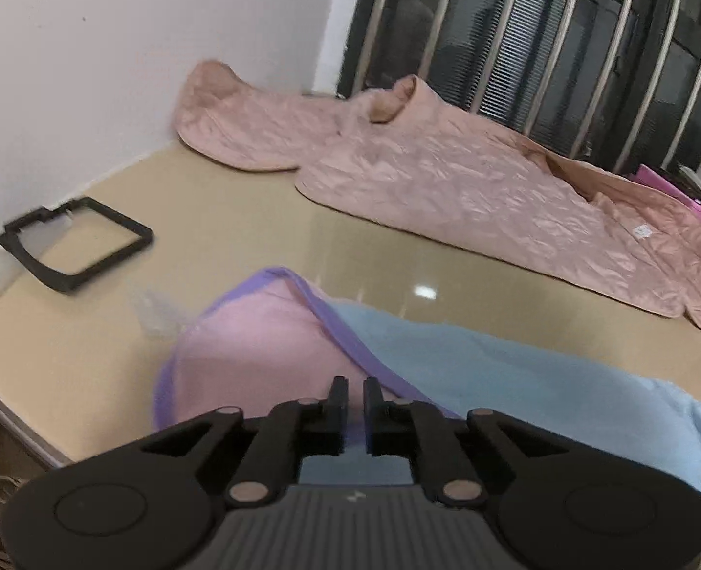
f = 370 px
Input: From where this photo was taken, how far away is the point at x=225, y=185?
A. 19.8 centimeters
B. 32.5 centimeters
C. 12.0 centimeters
Output: B
Input: Is distance camera to the point at x=94, y=279 smaller than 10 centimeters?
A. Yes
B. No
Output: B
Input: When you look at this photo, can you tell me which of the two, the point at x=398, y=275 or the point at x=173, y=281, is positioned farther away from the camera that took it?
A. the point at x=173, y=281
B. the point at x=398, y=275
Output: B
Input: Does the point at x=320, y=304 fall at a range of less than 50 centimeters from the camera?
A. Yes
B. No
Output: A
Input: Checking: how far is the point at x=225, y=185 from the point at x=320, y=304?
A. 37.2 centimeters
B. 52.3 centimeters
C. 26.5 centimeters
D. 18.9 centimeters
Output: D
Input: The point at x=64, y=144 is how far from the camera?
A. 42.7 centimeters
B. 23.2 centimeters
C. 78.4 centimeters
D. 144.1 centimeters
Output: B
Input: What's the depth of the point at x=384, y=261 in this frame?
A. 27.7 centimeters
B. 13.4 centimeters
Output: A
